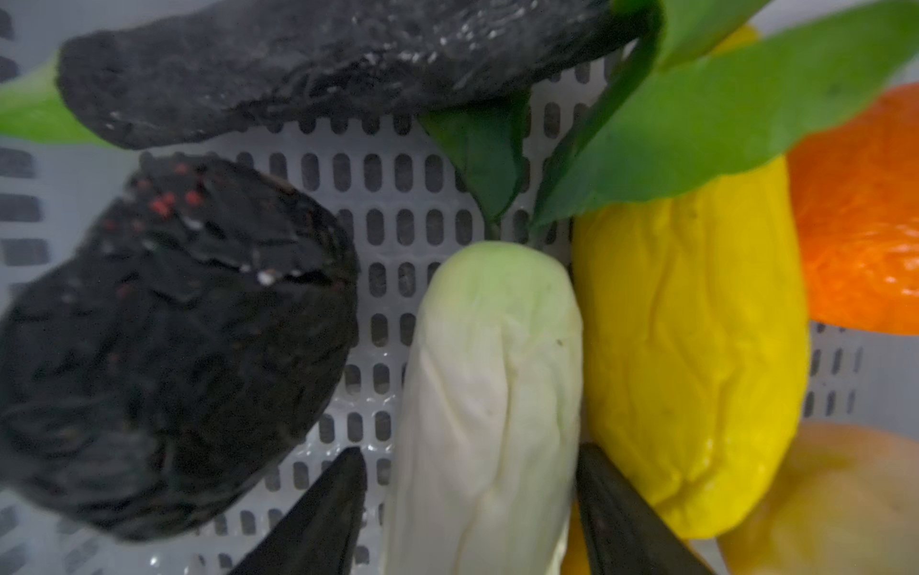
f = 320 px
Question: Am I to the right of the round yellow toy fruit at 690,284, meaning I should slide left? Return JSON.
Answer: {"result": false}

